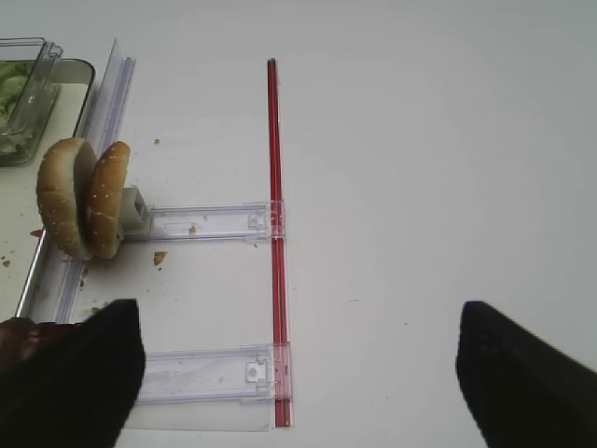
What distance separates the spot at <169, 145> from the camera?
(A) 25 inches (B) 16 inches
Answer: (B)
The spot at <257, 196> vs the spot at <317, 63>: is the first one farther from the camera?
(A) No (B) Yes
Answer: (A)
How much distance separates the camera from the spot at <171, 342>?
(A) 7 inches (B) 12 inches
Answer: (B)
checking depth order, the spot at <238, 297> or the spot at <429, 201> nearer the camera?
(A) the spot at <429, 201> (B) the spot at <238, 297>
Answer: (B)
